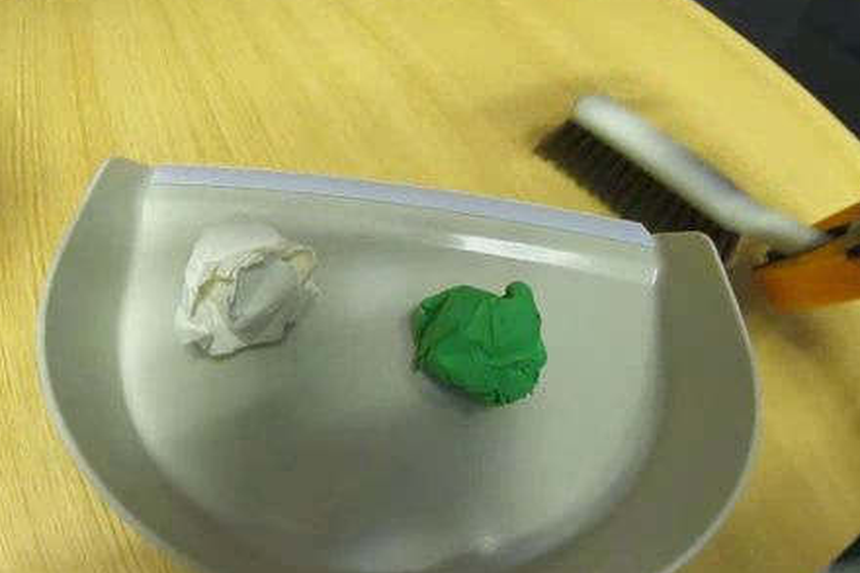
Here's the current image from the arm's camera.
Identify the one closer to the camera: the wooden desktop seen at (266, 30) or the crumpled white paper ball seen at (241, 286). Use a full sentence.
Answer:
Of the wooden desktop seen at (266, 30) and the crumpled white paper ball seen at (241, 286), the shallower in depth is the crumpled white paper ball.
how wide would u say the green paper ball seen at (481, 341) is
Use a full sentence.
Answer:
The green paper ball seen at (481, 341) has a width of 3.7 cm.
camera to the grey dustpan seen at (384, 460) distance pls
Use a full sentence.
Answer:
Looking through the camera, the grey dustpan seen at (384, 460) is about 16.8 cm away.
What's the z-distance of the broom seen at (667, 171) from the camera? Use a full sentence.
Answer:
Looking through the camera, the broom seen at (667, 171) is about 28.0 cm away.
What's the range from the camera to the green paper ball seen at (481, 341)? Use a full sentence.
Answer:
The depth of the green paper ball seen at (481, 341) is 17.1 cm.
